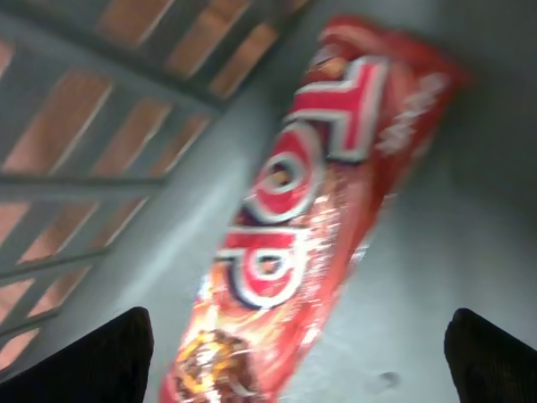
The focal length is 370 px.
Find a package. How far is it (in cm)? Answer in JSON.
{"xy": [382, 83], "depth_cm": 11.0}
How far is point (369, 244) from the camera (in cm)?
13.9
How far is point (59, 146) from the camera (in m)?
0.08
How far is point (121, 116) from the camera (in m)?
0.09
